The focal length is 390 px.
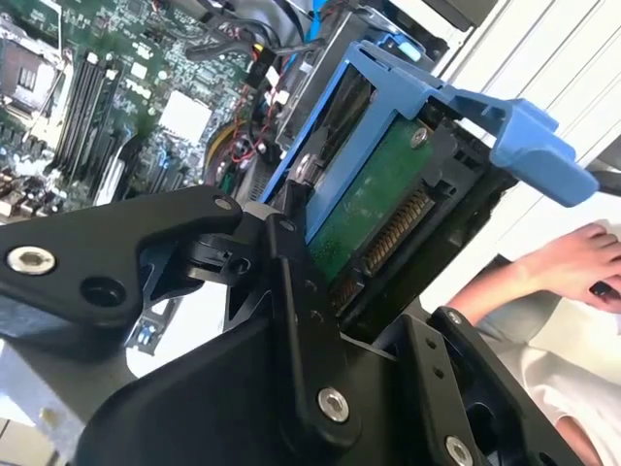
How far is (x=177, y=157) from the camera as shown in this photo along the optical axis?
1.446 feet

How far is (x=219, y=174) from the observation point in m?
0.431

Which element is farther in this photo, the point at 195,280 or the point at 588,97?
the point at 588,97

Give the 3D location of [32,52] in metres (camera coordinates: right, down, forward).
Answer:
(-0.277, -0.179, 0.381)

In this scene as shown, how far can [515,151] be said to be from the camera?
0.254 feet

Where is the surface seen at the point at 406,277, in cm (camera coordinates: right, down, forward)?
(2.6, 1.2, 10.2)

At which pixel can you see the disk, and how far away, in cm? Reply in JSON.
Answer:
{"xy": [364, 209], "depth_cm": 11.3}

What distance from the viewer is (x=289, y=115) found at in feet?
0.988

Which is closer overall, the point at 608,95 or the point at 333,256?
the point at 333,256

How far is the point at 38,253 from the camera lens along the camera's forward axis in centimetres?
6.5

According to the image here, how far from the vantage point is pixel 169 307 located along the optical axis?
18.25 inches

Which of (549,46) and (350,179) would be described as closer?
(350,179)

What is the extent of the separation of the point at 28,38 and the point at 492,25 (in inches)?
18.17

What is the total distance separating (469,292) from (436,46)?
1.431 ft

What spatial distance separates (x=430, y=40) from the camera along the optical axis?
0.841 ft

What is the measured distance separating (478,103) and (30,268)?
0.325 feet

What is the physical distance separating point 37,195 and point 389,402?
515 mm

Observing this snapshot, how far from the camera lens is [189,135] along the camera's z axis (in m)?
0.423
